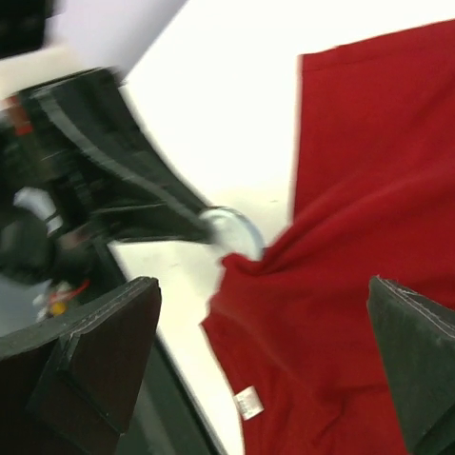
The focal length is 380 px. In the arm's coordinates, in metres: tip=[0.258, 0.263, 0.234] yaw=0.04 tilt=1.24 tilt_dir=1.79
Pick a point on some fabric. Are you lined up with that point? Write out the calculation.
Fabric: at (434, 183)
Spot straight below the gripper: (374, 318)
Gap right in the image ≈ 0.068 m
Gap up in the image ≈ 0.122 m
Image right, in the arm's axes = (cos(yaw), sin(yaw)) = (cos(0.04), sin(0.04)) = (0.999, 0.040)
Image up, in the arm's axes = (-sin(yaw), cos(yaw)) = (-0.040, 0.999)
Move = gap right × image right + gap up × image up = 0.068 × (0.999, 0.040) + 0.122 × (-0.040, 0.999) = (0.063, 0.125) m
New position = tip + move = (0.258, 0.263) + (0.063, 0.125) = (0.321, 0.388) m
Length of the move = √(0.063² + 0.125²) = 0.140 m
Lined up (within 0.02 m)? 0.140 ≥ 0.02, so no
